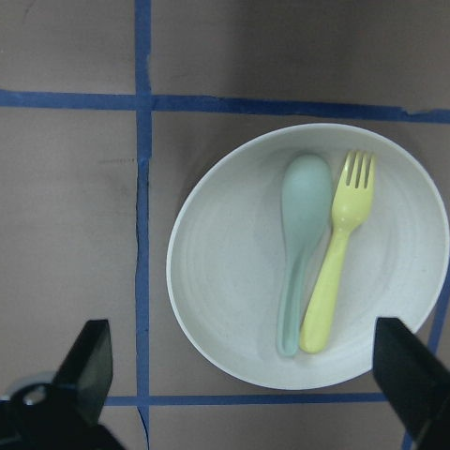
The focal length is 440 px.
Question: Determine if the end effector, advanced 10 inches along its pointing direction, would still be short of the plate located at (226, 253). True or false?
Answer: False.

